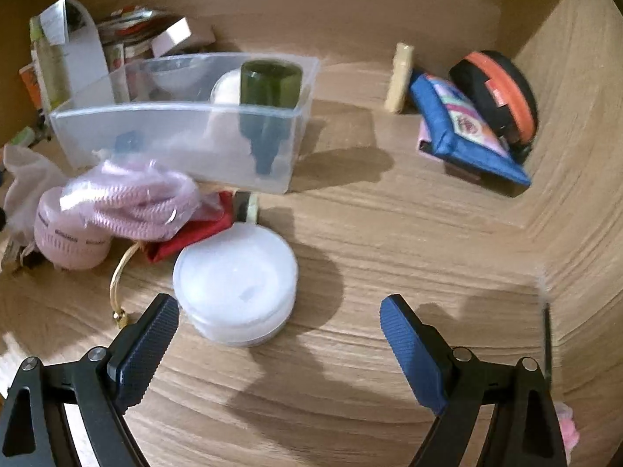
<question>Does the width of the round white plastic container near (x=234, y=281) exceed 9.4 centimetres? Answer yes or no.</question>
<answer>no</answer>
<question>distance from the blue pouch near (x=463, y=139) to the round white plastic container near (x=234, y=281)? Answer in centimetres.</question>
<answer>roughly 22.7 centimetres</answer>
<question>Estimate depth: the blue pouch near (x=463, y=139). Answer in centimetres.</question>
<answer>roughly 19.5 centimetres</answer>
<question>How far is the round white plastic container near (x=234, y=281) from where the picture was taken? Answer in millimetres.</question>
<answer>roughly 130 millimetres</answer>
